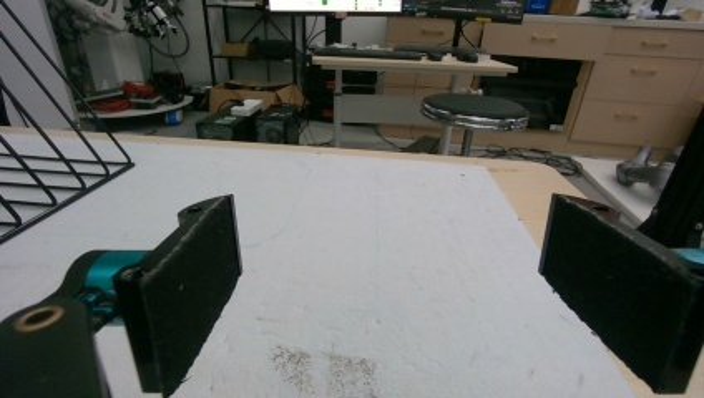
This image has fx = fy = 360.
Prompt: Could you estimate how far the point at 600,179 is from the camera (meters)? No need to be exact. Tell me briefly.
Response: Around 2.0 meters.

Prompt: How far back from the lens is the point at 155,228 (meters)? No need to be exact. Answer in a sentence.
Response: It's roughly 0.3 meters from the lens.

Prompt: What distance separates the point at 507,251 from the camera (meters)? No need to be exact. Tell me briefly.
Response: Close to 0.3 meters.

